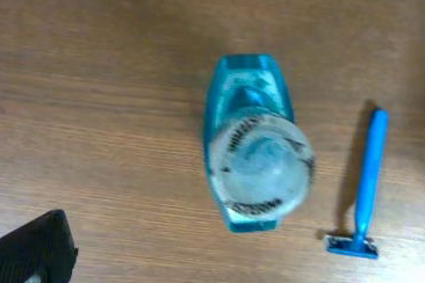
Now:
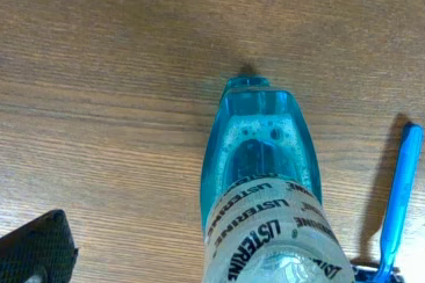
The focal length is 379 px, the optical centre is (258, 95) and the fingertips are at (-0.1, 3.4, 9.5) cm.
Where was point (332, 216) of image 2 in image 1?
[314, 193]
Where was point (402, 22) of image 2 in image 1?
[367, 23]
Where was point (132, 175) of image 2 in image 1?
[135, 157]
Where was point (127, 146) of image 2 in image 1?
[131, 131]
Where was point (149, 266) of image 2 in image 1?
[149, 240]
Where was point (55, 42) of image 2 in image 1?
[69, 40]
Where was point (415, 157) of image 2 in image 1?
[382, 138]
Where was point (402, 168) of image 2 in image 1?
[371, 149]
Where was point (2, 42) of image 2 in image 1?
[23, 40]
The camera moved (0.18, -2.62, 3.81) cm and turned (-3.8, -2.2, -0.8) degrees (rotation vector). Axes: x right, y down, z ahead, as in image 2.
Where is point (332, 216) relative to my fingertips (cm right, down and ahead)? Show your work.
Same point in image 1: (314, 193)
Lens distortion: small
With the camera's turn undone = (314, 193) rotated by (3.8, 2.2, 0.8) degrees = (327, 168)
Disparity in y = 168 - 216 = -48 px
Pixels from centre = 168 - 95 = 73 px
Depth = (focal length × move down - pixels from centre × move ahead) / disparity = (379 × (-2.62) - 73 × 3.81) / (-48) = (-992.98 - 278.13) / (-48) = -1271.11 / (-48) = 26.5 cm
Right of the camera = (x - centre x) × depth / focal length = (332 - 258) × 26.5 / 379 = 5.2 cm
Down from the camera = (y - centre y) × depth / focal length = (216 - 95) × 26.5 / 379 = 8.5 cm
Offset = (right, down, depth) - fingertips = (5.2, 8.5, 26.5) - (-0.1, 3.4, 9.5) = (5.3, 5.1, 17.0) cm
Between the fingers? no
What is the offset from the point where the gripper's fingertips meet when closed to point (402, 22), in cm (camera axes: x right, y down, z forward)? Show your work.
Same point in image 1: (367, 23)
Lens distortion: small
With the camera's turn undone = (367, 23) rotated by (3.8, 2.2, 0.8) degrees = (386, -3)
Disparity in y = -3 - 22 = -25 px
Pixels from centre = -3 - 95 = -98 px
Depth = (focal length × move down - pixels from centre × move ahead) / disparity = (379 × (-2.62) - (-98) × 3.81) / (-25) = (-992.98 - (-373.38)) / (-25) = -619.6 / (-25) = 24.8 cm
Right of the camera = (x - centre x) × depth / focal length = (402 - 258) × 24.8 / 379 = 9.4 cm
Down from the camera = (y - centre y) × depth / focal length = (22 - 95) × 24.8 / 379 = -4.8 cm
Offset = (right, down, depth) - fingertips = (9.4, -4.8, 24.8) - (-0.1, 3.4, 9.5) = (9.5, -8.2, 15.3) cm
Between the fingers? no
